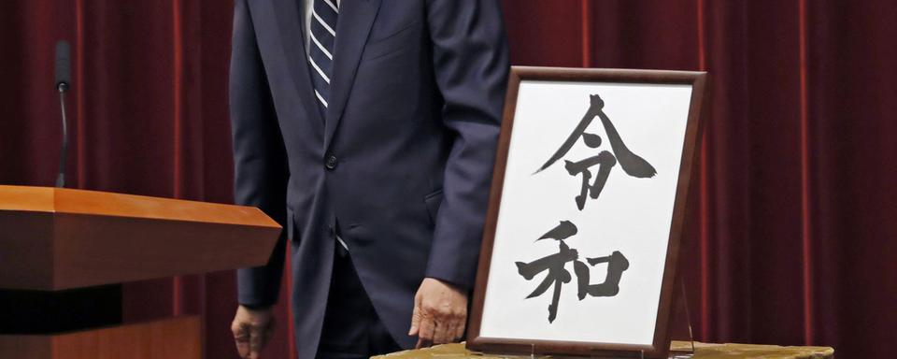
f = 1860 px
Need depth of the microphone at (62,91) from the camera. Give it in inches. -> 178.8
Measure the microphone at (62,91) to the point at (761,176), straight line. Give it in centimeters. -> 238.9
